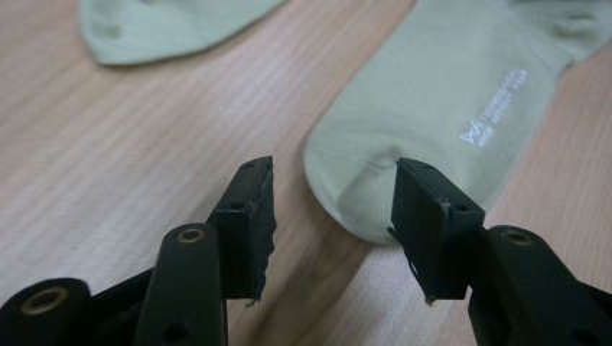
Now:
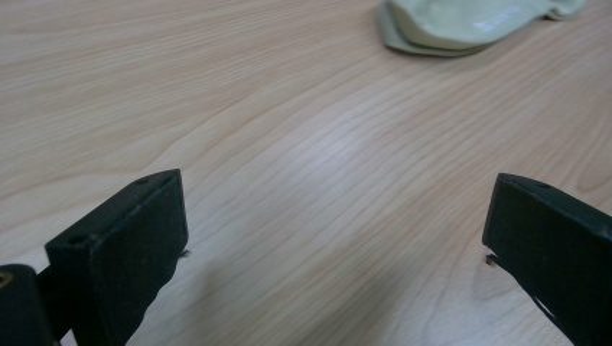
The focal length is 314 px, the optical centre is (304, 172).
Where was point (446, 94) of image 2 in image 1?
[119, 173]
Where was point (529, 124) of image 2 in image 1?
hidden
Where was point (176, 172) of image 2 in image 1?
on the gripper
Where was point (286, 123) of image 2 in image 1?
out of view
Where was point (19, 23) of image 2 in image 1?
out of view
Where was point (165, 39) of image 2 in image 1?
out of view
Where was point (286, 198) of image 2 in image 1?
out of view
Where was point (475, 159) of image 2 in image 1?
hidden
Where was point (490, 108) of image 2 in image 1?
[190, 176]
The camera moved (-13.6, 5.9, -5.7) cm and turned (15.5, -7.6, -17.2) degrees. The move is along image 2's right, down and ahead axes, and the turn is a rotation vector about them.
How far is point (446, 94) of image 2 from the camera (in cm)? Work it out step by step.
Match in image 1: (119, 173)
Lens distortion: small
With the camera's turn undone = (119, 173) rotated by (-15.5, 7.6, 17.2) degrees = (164, 209)
Parallax in x = 164 − 446 = -282 px
Pixels from centre = 164 − 304 = -140 px
Depth = (focal length × move right − pixels from centre × move ahead) / parallax = (314 × (-13.6) − (-140) × (-5.7)) / (-282) = (-4270.4 − 798) / (-282) = -5068.4 / (-282) = 18.0 cm
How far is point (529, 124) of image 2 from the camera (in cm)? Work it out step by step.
Match in image 1: hidden, so can't triangulate
Estimated depth ≈ 17.3 cm
